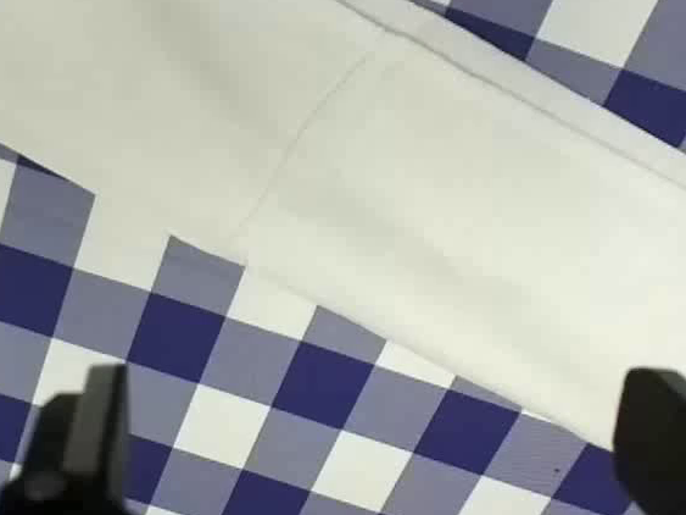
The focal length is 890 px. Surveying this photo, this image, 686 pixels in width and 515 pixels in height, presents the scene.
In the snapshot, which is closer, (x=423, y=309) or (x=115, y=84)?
(x=115, y=84)

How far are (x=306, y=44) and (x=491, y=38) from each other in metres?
0.081

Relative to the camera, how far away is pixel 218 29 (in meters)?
0.393

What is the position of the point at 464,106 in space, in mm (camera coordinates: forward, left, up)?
(416, -53, 67)

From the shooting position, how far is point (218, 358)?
1.530 ft

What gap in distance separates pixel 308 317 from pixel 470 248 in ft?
0.284

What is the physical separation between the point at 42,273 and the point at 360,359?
0.559ft

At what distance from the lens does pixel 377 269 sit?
447mm

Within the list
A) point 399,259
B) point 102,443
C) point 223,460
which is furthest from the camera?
point 223,460

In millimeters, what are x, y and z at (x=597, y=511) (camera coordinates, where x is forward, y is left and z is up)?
(520, -139, -142)

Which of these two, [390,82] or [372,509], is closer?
[390,82]

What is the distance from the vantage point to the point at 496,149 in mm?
428

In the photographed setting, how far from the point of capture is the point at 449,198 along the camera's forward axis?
43.6 centimetres

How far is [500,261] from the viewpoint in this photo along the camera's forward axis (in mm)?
450

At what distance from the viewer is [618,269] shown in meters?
0.456

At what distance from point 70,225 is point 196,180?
69mm

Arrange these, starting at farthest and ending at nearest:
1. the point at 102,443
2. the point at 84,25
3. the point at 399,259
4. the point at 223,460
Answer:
the point at 223,460
the point at 399,259
the point at 84,25
the point at 102,443

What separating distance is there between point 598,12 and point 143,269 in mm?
237

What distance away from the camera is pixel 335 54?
401 mm

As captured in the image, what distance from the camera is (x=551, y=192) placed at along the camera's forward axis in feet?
1.441

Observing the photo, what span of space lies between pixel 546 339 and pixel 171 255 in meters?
0.193

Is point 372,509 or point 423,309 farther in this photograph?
point 372,509

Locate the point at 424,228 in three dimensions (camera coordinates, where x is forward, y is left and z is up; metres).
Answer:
(0.441, -0.038, 0.013)
